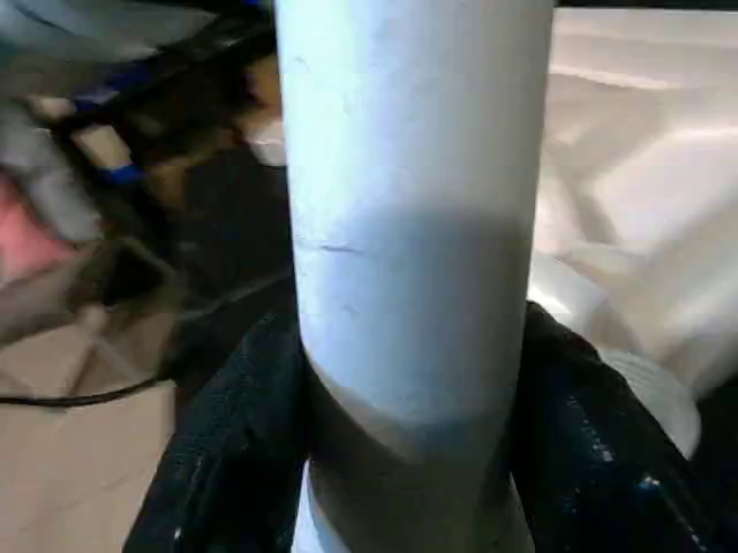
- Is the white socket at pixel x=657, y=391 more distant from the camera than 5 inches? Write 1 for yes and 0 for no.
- 1
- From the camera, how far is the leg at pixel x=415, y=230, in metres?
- 0.067 metres
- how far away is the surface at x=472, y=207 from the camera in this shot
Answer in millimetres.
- 67 millimetres
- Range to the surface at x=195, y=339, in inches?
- 16.0 inches
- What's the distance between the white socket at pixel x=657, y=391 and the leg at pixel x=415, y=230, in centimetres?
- 21.9 centimetres
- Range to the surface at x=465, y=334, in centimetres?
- 7.1 centimetres
